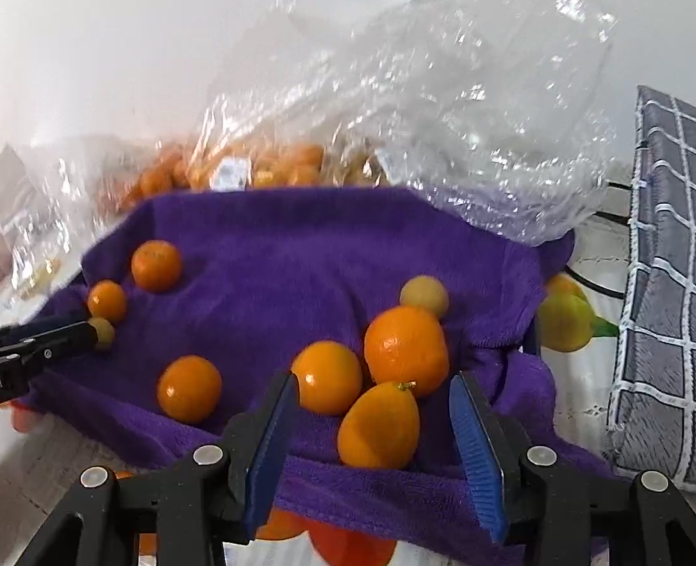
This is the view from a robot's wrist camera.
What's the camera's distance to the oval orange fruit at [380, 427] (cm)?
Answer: That's 14.4 cm.
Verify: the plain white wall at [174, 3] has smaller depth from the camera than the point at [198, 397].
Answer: No.
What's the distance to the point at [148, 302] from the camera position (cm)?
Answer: Depth: 27.4 cm.
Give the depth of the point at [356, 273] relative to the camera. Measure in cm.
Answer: 25.9 cm or so.
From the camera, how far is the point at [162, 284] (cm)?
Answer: It's 27.4 cm away.
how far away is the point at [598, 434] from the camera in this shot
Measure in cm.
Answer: The depth is 14.9 cm.
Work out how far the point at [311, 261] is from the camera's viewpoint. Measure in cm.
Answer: Looks like 28.0 cm.
